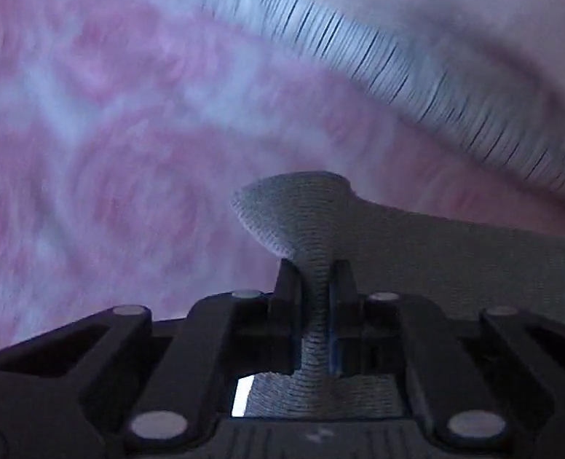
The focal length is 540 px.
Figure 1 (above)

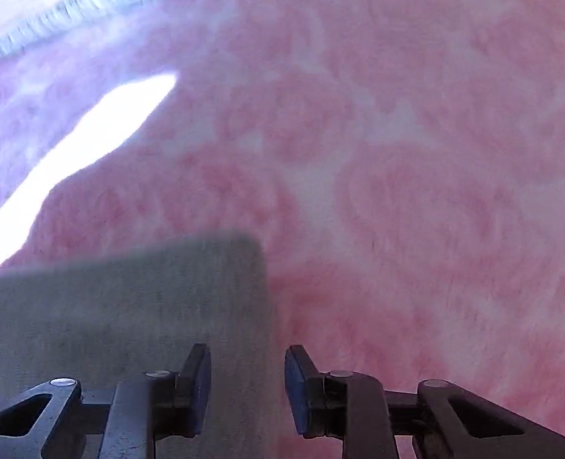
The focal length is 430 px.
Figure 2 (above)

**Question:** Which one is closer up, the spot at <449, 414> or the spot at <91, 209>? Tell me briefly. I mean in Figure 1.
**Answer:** Closer: the spot at <449, 414>

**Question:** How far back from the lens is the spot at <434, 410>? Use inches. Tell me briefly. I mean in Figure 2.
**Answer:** Estimated at 3.0 inches.

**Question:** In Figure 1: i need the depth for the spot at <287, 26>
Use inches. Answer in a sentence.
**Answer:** The spot at <287, 26> sits about 18.9 inches away.

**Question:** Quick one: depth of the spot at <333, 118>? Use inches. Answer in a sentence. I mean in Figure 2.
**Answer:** The camera is 13.5 inches from the spot at <333, 118>.

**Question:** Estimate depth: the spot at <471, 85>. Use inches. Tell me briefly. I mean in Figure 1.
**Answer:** About 18.5 inches.

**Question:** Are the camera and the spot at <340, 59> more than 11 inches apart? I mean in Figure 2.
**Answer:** yes

